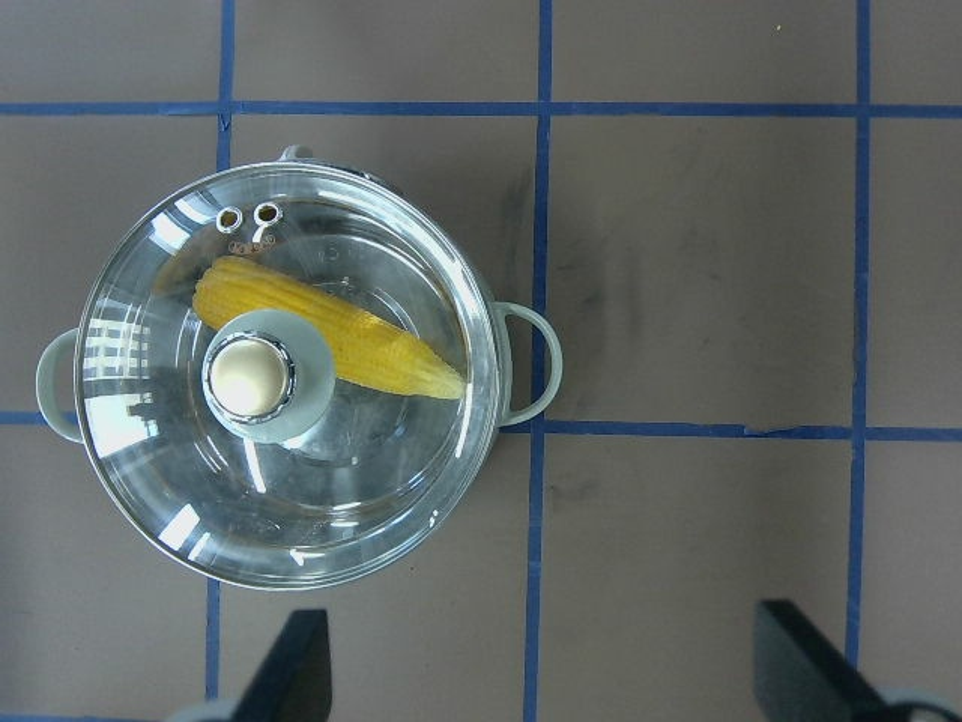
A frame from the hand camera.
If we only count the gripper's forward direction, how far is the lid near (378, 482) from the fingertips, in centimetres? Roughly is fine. 32 cm.
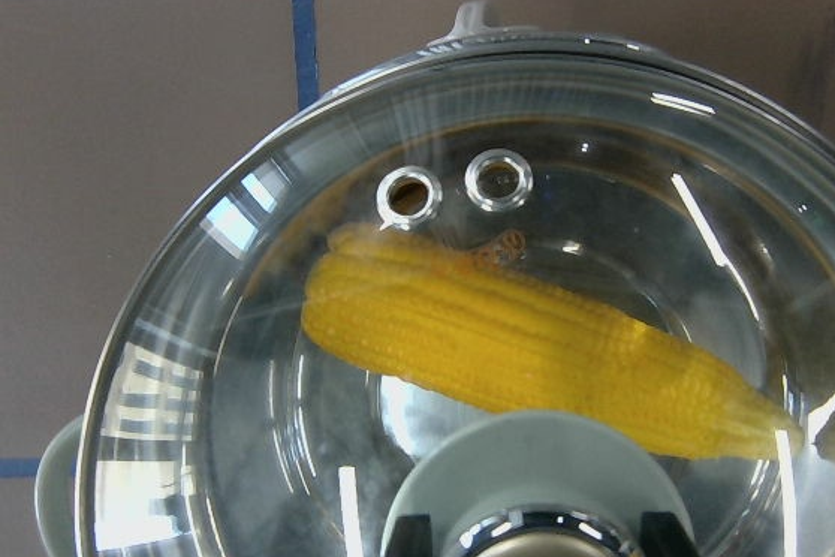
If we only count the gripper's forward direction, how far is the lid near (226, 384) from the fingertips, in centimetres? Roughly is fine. 7 cm.
